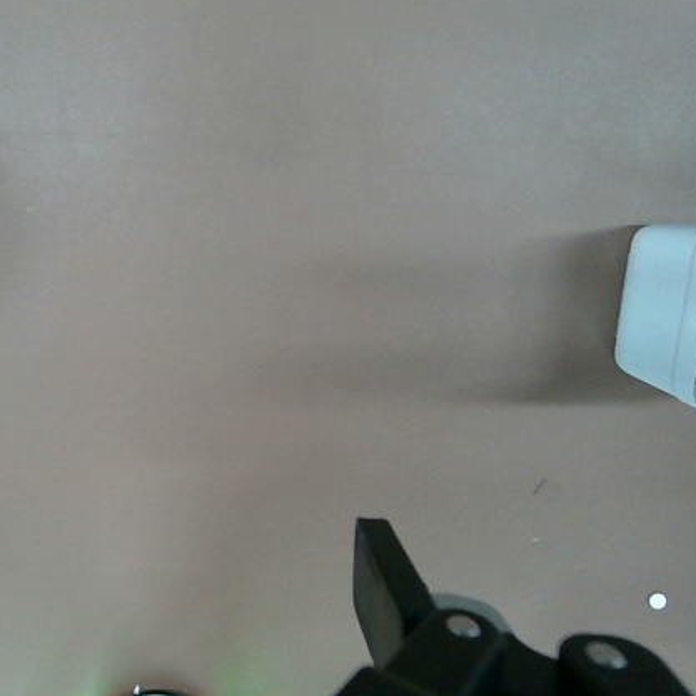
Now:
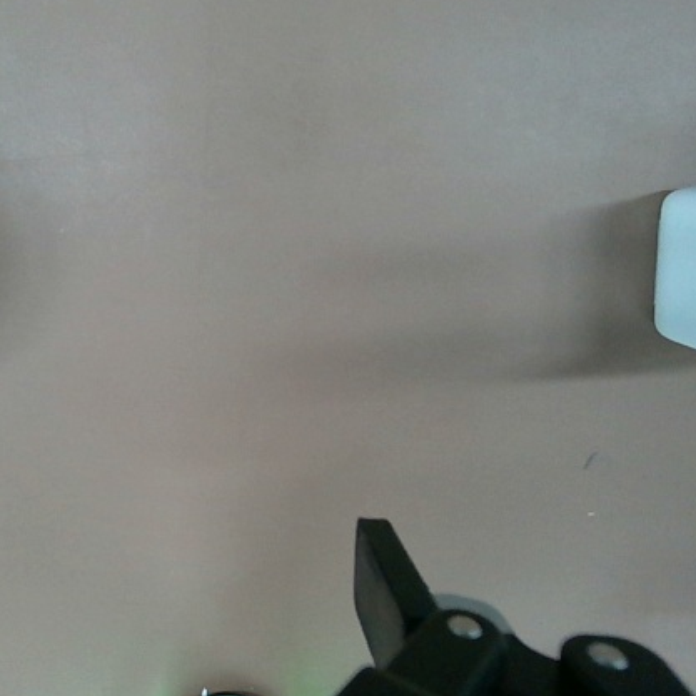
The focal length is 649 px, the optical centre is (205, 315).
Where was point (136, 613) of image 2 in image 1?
[73, 605]
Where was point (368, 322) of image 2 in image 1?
[332, 331]
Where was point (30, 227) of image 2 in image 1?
out of view
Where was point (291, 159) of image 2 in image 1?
[269, 158]
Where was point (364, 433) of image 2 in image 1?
[319, 441]
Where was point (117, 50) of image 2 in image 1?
[101, 29]
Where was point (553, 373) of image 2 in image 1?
[512, 396]
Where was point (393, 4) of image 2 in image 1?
[386, 9]
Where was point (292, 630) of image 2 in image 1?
[231, 633]
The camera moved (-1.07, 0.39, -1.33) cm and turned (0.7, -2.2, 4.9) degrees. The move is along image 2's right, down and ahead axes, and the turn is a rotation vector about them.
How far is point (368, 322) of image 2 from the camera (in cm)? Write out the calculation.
Same point in image 1: (332, 331)
Lens distortion: small
Without the rotation = (332, 331) rotated by (-0.7, 2.2, -4.9) degrees = (359, 327)
Disparity in x = 359 − 368 = -9 px, too small to triangulate
Depth by eye ≈ 62.3 cm
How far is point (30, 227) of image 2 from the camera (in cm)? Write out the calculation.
Same point in image 1: out of view, so can't triangulate
Depth by eye ≈ 61.7 cm
